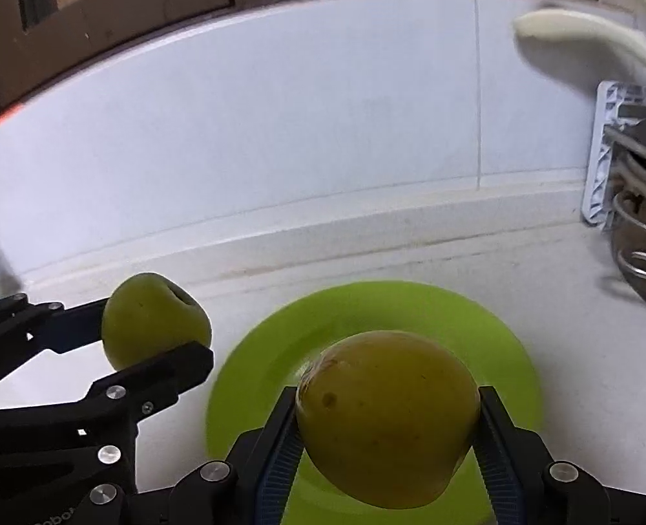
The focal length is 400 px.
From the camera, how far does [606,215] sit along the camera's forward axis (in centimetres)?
34.6

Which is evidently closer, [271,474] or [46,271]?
[271,474]

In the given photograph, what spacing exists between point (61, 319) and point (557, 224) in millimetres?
443

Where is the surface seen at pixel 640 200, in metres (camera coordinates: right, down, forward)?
(0.259, -0.058, 0.250)

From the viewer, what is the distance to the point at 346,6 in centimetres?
28.1

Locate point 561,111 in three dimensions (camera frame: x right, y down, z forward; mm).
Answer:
(230, -157, 325)

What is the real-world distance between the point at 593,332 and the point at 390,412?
266 millimetres

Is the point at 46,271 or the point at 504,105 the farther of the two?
the point at 46,271

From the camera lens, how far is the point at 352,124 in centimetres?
34.1

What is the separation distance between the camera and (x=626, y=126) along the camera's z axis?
0.899 feet

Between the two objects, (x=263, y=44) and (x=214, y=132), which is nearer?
(x=263, y=44)

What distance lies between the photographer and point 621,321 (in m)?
0.26

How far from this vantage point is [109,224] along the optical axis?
38.8 centimetres

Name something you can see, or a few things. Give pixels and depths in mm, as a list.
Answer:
- plate (415, 309): 300 mm
- yellow-green pear (386, 425): 79 mm

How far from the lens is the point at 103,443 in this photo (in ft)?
0.32

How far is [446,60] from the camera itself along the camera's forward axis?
30.5 centimetres

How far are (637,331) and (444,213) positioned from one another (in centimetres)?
21.4

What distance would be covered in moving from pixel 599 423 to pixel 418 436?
206 mm
